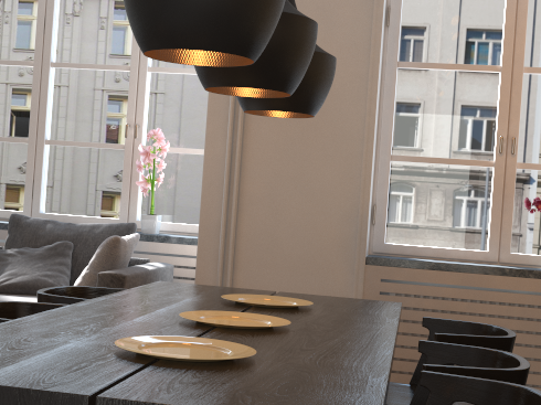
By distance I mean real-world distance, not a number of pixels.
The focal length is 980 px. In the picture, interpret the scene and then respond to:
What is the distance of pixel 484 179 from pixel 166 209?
19448 millimetres

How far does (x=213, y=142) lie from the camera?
546cm

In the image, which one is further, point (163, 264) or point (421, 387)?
point (163, 264)

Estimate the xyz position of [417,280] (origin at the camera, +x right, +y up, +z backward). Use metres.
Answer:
(0.79, -0.42, -5.28)

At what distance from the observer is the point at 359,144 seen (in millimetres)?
5344

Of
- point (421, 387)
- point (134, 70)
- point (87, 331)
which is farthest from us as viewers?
point (134, 70)

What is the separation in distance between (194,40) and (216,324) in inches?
41.5

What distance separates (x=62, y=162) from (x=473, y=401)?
202 feet

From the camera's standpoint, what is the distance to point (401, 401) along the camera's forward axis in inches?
136

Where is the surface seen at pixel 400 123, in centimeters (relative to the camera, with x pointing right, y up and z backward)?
(741, 455, -5624)

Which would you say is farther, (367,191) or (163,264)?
(163,264)

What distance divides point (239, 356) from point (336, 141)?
311 centimetres

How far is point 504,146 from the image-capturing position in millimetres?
5458

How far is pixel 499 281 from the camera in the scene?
522 cm

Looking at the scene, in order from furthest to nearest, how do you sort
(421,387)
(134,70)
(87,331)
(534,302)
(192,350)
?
(134,70)
(534,302)
(421,387)
(87,331)
(192,350)

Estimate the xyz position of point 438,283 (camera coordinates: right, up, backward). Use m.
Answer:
(0.90, -0.43, -5.27)

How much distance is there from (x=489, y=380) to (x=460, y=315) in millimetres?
2839

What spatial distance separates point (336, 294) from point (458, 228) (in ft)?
166

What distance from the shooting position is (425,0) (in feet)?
185

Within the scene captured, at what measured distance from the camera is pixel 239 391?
2011 mm

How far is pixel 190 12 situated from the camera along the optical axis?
2213 millimetres

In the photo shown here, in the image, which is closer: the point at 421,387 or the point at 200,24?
the point at 200,24

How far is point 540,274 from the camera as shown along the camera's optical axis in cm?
519
